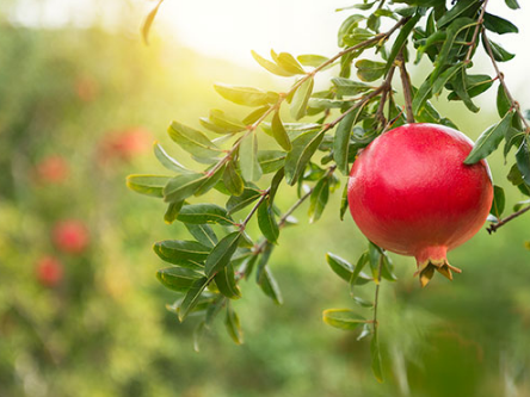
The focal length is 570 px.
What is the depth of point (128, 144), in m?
3.008
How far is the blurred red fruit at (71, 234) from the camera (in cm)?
295.9
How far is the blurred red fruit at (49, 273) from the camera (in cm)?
291.2
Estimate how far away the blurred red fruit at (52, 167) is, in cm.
299.7
